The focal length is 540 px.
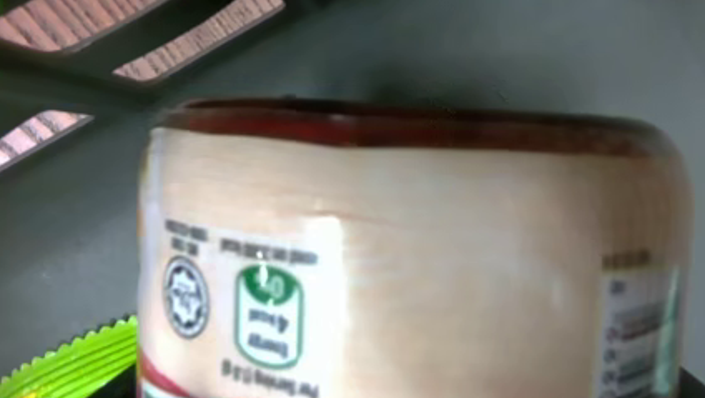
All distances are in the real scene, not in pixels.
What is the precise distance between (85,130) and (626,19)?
0.102 meters

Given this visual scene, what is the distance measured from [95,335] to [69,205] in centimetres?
2.7

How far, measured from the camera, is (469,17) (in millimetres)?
100

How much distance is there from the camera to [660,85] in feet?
0.331

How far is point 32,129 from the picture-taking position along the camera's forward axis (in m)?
0.086

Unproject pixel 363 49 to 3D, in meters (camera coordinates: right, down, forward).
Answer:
(0.002, -0.029, 0.102)

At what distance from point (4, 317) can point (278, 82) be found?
0.074 m

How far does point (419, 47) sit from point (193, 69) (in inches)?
1.63

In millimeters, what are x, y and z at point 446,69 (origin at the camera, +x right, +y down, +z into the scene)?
(18, -25, 103)

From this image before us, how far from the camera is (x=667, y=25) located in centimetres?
9.9

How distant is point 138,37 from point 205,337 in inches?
1.58

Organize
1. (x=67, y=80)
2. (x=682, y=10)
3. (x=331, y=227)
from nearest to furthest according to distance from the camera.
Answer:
1. (x=331, y=227)
2. (x=67, y=80)
3. (x=682, y=10)

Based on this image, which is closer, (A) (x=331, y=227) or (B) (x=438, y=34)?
(A) (x=331, y=227)

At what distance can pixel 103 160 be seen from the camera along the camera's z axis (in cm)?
10.7

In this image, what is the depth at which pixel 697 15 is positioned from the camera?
0.321 feet

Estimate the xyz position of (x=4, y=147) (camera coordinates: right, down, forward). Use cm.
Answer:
(-5.3, -0.8, 8.7)

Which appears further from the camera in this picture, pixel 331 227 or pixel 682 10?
pixel 682 10

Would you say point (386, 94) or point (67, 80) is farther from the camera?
point (386, 94)

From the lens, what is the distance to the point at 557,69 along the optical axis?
0.102m

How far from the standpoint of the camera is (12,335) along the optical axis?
4.67 inches

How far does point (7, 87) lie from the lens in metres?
0.069

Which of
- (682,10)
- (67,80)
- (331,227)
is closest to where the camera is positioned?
(331,227)
